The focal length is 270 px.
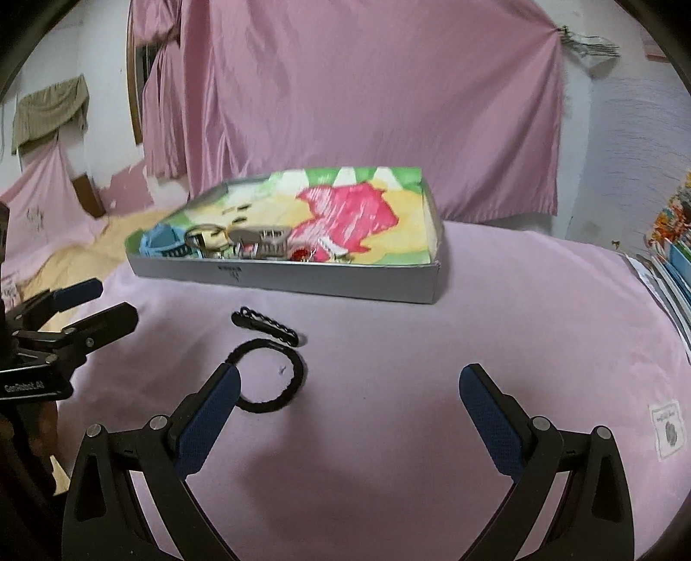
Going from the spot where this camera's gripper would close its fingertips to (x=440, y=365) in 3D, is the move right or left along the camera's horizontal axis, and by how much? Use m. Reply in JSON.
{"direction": "right", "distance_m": 0.058}

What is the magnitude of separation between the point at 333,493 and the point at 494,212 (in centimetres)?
111.7

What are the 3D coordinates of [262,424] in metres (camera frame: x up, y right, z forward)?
(-0.074, -0.047, 0.130)

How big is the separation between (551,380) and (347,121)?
3.239 feet

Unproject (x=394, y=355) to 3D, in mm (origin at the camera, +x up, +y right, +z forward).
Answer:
(-41, 30, 163)

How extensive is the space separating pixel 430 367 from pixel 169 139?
1.64 m

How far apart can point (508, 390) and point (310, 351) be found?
5.16 inches

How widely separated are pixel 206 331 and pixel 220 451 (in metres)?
0.10

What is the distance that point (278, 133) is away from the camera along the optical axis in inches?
33.91

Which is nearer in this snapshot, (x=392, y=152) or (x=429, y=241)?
(x=429, y=241)

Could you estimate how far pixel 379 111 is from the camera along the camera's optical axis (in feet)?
2.62

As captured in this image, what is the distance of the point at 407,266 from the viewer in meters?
0.17

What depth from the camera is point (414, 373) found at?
5.99 inches

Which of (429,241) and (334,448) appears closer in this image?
(334,448)

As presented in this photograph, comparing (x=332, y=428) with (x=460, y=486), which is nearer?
(x=460, y=486)

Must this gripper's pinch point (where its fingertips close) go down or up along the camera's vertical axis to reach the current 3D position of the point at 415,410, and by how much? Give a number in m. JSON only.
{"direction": "down", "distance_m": 0.029}

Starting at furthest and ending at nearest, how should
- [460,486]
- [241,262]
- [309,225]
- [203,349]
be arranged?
[309,225] > [241,262] > [203,349] > [460,486]

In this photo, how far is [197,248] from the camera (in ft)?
0.78

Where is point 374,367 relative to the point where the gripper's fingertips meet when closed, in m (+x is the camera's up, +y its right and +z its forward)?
(-0.010, 0.016, 0.029)

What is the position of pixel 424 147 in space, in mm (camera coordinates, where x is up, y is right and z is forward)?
(528, 285, 847)

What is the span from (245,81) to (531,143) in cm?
114.3

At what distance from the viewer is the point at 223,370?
9.5cm

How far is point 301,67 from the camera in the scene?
0.72 metres

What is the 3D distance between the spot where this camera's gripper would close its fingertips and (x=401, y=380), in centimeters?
4.1

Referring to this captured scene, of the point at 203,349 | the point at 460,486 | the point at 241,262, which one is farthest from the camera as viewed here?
the point at 241,262

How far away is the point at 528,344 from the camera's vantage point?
15.9cm

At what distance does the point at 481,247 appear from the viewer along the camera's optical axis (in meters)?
0.26
